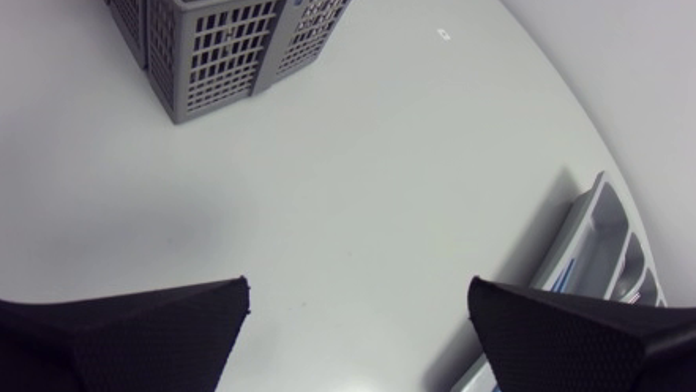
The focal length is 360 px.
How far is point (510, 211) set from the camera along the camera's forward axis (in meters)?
0.35

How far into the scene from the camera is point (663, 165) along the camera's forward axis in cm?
48.0

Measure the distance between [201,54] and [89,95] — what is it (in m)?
0.12

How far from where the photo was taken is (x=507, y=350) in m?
0.08

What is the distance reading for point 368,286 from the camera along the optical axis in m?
0.26

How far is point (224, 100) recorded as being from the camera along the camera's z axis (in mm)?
251

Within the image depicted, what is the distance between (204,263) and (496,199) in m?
0.28

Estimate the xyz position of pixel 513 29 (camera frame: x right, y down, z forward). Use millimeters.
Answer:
(291, -296, 538)

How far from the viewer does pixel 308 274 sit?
24.4 centimetres

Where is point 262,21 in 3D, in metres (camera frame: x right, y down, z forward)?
(-0.052, -0.105, 0.195)

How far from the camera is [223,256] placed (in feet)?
0.73

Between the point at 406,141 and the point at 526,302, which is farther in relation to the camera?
the point at 406,141

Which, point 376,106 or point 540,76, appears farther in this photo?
point 540,76

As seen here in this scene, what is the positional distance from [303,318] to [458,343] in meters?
0.13

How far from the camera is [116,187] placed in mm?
208

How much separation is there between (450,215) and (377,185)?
7.6 cm

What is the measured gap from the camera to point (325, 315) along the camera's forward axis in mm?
238

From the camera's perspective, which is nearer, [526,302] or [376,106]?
[526,302]

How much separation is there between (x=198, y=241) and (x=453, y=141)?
0.26 m

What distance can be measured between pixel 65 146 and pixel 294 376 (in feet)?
0.75

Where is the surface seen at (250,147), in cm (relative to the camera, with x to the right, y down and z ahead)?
(-7.3, -3.6, 26.0)

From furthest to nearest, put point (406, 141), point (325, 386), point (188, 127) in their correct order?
point (406, 141)
point (188, 127)
point (325, 386)

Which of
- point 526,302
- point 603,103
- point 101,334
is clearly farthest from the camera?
point 603,103
